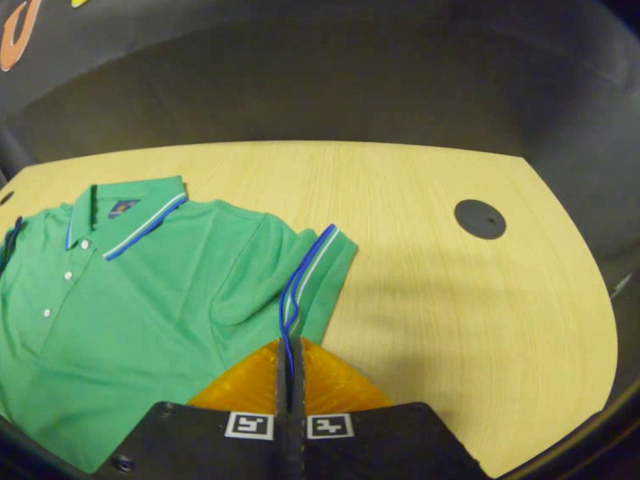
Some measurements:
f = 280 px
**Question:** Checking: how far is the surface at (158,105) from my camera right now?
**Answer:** 10.6 inches, roughly.

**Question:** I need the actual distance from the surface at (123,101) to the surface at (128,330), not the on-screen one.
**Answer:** About 13.4 inches.

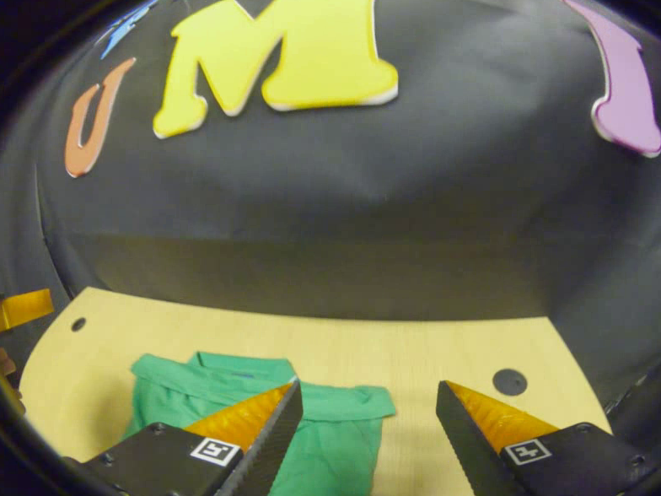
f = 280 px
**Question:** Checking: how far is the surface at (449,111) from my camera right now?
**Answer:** 8.5 inches, roughly.

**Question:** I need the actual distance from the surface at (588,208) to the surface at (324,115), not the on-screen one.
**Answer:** About 13.3 inches.

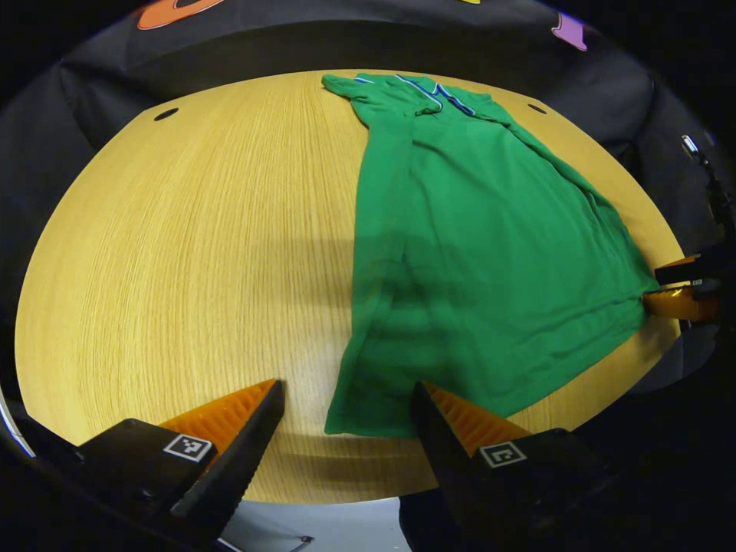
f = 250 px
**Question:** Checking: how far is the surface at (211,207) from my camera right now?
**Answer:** 7.4 inches, roughly.

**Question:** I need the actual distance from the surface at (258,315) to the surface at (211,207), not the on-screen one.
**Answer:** About 5.2 inches.

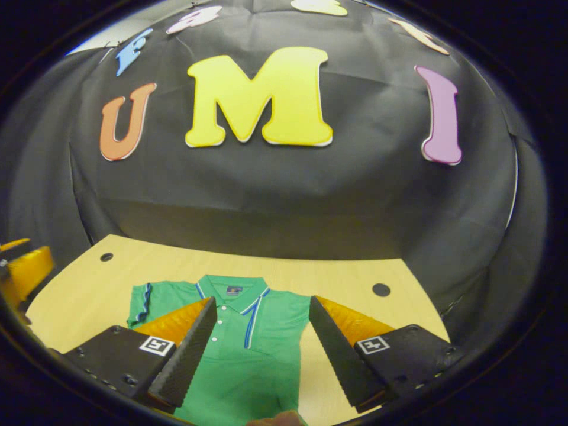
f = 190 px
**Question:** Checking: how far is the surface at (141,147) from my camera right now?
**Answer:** 15.5 inches, roughly.

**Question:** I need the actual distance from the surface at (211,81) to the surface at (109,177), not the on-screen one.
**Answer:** About 19.4 inches.

